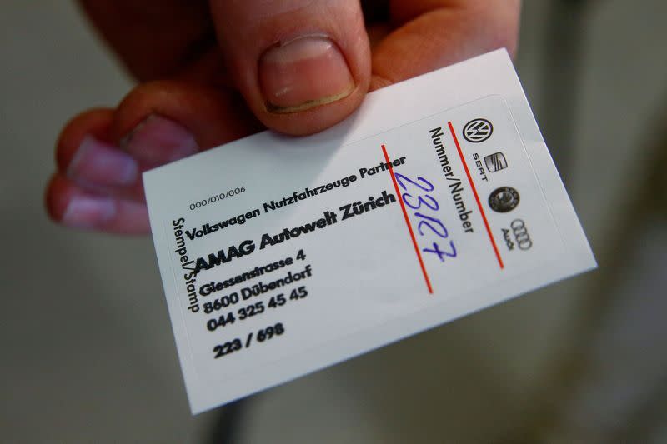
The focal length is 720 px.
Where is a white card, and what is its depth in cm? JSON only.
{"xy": [358, 230], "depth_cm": 12.1}
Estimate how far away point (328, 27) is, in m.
0.128
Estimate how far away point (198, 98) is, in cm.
16.0
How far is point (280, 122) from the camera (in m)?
0.130
